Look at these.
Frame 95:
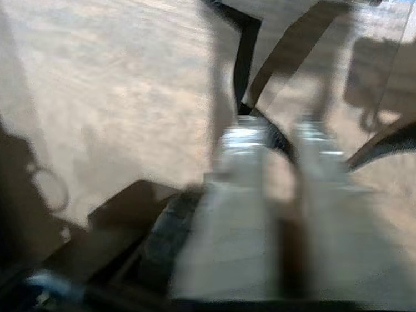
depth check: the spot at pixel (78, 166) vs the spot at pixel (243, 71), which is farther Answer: spot at pixel (78, 166)
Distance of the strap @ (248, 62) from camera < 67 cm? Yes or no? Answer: yes
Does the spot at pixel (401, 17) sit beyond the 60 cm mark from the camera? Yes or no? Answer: no
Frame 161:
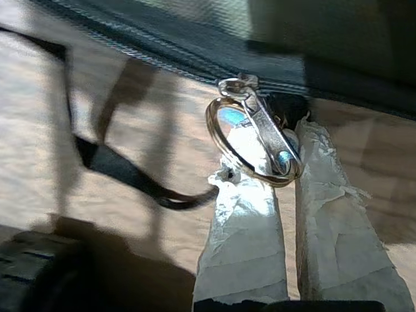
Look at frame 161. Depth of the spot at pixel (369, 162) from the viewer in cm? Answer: 28.5
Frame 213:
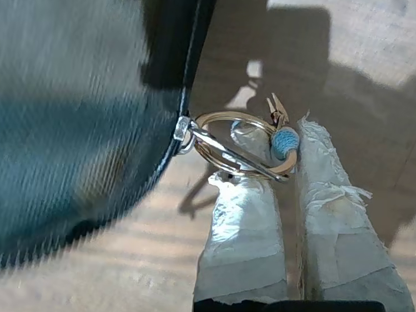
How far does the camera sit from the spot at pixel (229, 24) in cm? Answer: 24.3
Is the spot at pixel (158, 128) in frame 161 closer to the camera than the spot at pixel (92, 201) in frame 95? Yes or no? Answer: yes
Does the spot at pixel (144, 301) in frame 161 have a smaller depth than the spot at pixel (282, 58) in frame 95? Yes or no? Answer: no
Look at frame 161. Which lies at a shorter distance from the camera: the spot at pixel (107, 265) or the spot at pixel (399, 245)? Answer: spot at pixel (399, 245)
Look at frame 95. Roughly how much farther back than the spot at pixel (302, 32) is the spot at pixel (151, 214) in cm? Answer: 24.4
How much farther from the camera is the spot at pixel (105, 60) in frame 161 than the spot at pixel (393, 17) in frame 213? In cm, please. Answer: 6.4
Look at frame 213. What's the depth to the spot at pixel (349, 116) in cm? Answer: 27.0
